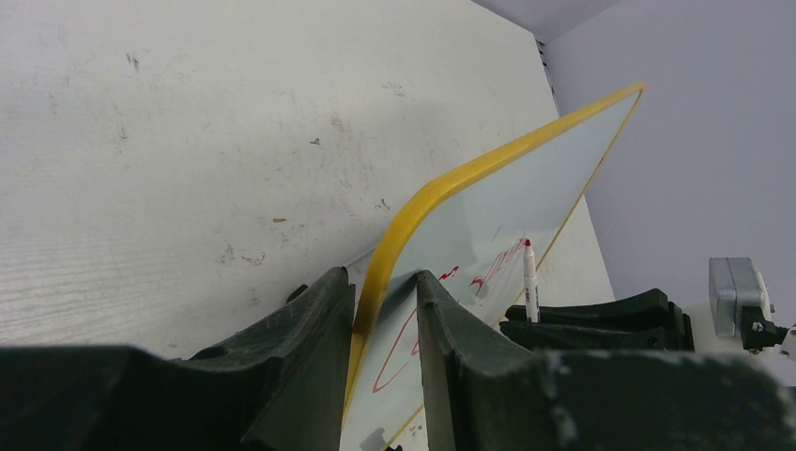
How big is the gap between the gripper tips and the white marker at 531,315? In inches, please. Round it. Estimated at 9 in.
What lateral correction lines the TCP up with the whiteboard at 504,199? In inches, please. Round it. Looks like 2 in to the right.
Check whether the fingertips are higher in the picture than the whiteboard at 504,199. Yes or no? No.
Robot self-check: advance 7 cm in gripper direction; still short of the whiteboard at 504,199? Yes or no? no
